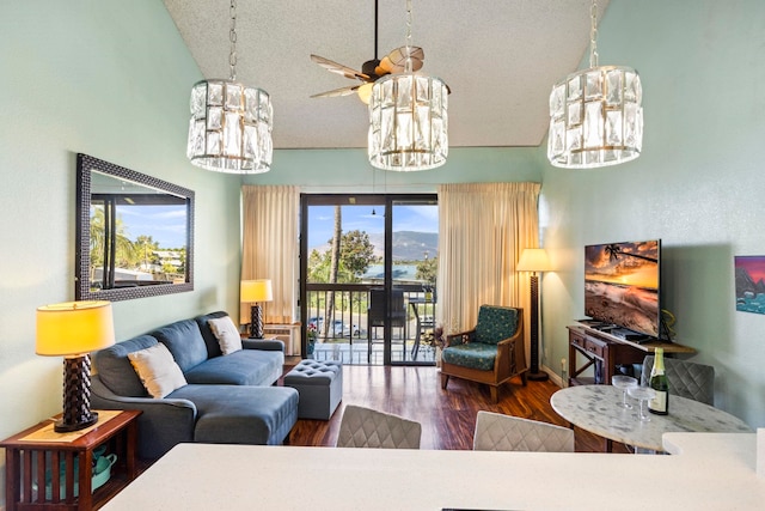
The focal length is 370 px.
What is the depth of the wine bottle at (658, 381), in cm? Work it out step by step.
Edge pixels: (660, 347), (658, 414)
Real span ≈ 31.6 cm
Span in pixels = √((660 − 658)² + (414 − 347)²) = 67 px
Depth = focal length × real span ÷ span in pixels = 370 × 31.6 ÷ 67 = 174.5 cm
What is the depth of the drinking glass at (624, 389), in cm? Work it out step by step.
Edge pixels: (624, 375), (624, 408)
Real span ≈ 16.7 cm
Span in pixels = 408 − 375 = 33 px
Depth = focal length × real span ÷ span in pixels = 370 × 16.7 ÷ 33 = 187.2 cm
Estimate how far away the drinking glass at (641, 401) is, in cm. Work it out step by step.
Edge pixels: (641, 386), (641, 421)
Real span ≈ 16.5 cm
Span in pixels = 421 − 386 = 35 px
Depth = focal length × real span ÷ span in pixels = 370 × 16.5 ÷ 35 = 174.4 cm
